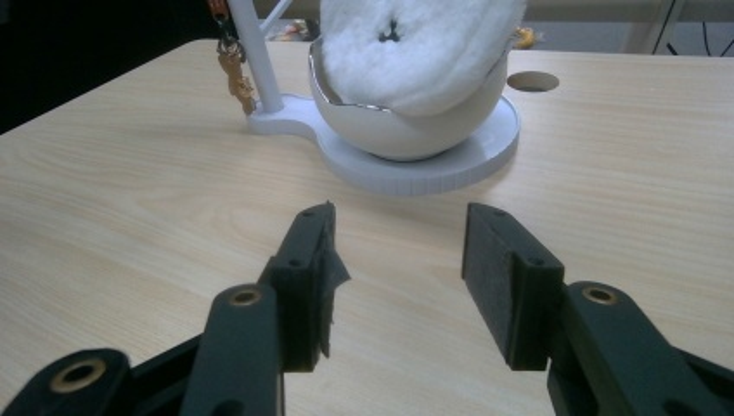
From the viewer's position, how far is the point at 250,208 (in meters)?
0.281

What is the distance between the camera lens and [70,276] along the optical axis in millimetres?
251

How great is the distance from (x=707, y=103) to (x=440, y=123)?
25.8cm

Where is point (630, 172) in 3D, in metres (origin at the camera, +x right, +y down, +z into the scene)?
(0.182, -0.025, 0.256)

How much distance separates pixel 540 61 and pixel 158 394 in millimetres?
456

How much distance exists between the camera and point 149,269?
0.248 meters

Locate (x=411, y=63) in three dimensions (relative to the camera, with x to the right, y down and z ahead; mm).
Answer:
(24, -77, 199)

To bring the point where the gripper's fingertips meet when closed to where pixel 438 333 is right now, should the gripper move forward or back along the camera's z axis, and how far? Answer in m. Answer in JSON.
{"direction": "forward", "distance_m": 0.075}

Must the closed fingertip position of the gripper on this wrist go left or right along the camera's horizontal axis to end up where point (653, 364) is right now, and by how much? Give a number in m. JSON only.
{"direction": "right", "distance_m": 0.031}

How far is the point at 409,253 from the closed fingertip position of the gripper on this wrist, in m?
0.119

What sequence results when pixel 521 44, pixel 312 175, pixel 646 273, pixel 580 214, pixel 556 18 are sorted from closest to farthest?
pixel 646 273, pixel 580 214, pixel 312 175, pixel 556 18, pixel 521 44

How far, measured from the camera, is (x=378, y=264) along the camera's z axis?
0.226m

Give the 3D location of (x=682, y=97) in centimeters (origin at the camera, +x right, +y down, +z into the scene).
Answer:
(27.5, -9.7, 32.3)

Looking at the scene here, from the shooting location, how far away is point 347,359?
184 millimetres

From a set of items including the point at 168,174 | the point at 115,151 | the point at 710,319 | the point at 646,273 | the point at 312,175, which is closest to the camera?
the point at 710,319

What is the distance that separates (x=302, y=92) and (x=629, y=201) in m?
0.329

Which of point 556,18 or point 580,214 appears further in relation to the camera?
point 556,18

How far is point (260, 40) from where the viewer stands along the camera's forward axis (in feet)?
1.068

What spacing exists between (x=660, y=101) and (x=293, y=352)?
38.6 cm

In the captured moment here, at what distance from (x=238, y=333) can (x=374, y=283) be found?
0.161 m

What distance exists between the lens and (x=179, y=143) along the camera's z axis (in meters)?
0.370

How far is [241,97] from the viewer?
35.4cm

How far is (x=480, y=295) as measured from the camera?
9.1 cm

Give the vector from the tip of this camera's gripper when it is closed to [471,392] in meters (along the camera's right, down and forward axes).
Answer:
(0.038, 0.072, 0.053)

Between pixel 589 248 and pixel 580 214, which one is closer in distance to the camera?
pixel 589 248

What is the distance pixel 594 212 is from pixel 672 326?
7.9cm
